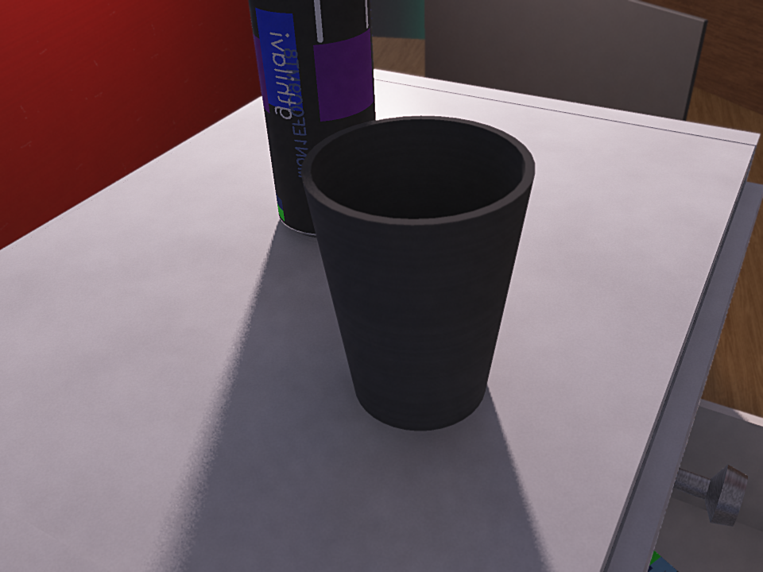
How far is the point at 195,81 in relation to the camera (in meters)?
1.473

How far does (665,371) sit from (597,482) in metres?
0.064

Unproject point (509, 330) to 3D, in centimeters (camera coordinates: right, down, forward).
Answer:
(5.3, 1.9, 30.7)

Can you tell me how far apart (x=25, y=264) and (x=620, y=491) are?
290mm

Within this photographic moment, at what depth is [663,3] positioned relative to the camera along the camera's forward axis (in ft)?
14.355

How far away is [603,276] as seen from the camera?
336 mm

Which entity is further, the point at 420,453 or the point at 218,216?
the point at 218,216

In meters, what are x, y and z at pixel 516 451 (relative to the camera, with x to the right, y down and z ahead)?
(0.047, 0.057, 0.256)

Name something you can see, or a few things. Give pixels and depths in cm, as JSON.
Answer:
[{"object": "cup", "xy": [419, 271], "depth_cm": 21.2}]

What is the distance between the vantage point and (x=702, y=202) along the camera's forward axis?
1.257ft

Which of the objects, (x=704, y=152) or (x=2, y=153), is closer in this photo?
(x=704, y=152)

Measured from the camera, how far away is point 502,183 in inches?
9.73

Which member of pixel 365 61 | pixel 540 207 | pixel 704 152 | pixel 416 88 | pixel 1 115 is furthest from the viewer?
pixel 1 115

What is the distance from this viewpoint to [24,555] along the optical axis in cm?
23.0

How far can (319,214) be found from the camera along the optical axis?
21.8 centimetres

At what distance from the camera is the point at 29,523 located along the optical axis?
239 mm

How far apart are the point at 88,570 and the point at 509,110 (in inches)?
14.74

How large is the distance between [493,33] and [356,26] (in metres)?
1.013
